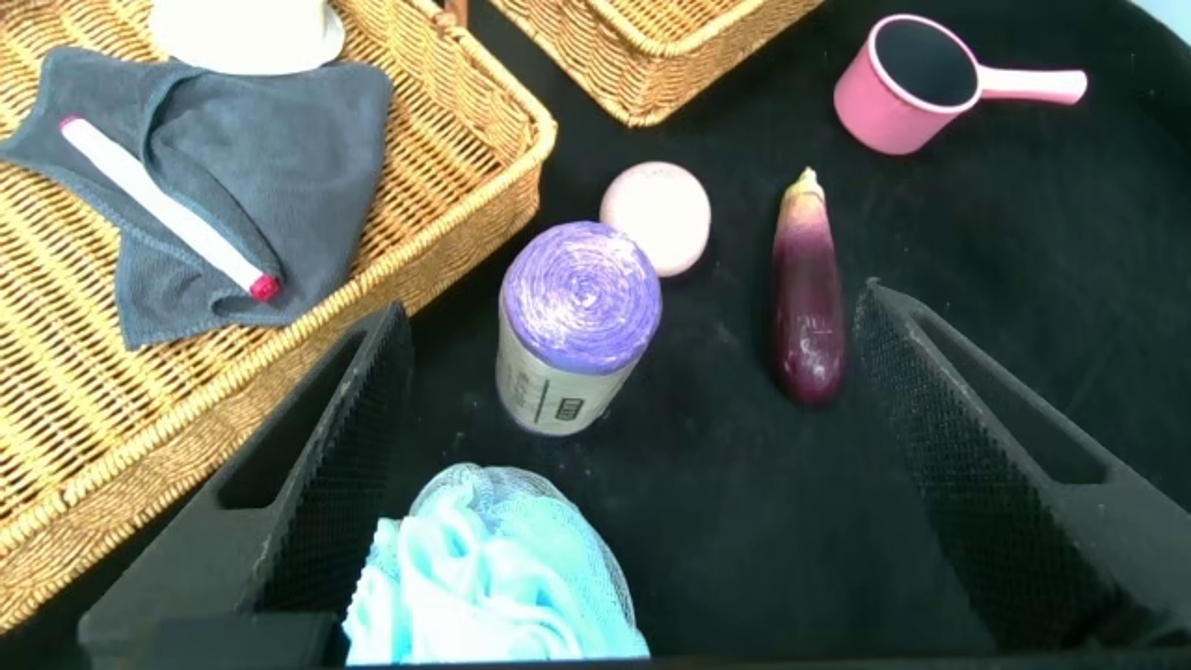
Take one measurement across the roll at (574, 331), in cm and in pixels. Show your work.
Actual size ≈ 6.0 cm
Endpoints: (503, 282), (631, 370)
Apparent size = √((631 - 503)² + (370 - 282)²) = 155 px
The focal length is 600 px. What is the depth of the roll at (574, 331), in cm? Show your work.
Distance = focal length × actual size / apparent size = 600 × 6.0 / 155 = 23.2 cm
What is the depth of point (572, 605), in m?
0.210
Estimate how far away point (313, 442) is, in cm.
8.5
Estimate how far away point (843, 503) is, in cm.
33.9
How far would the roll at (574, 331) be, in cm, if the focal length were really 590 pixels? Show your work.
Distance = focal length × actual size / apparent size = 590 × 6.0 / 155 = 22.8 cm
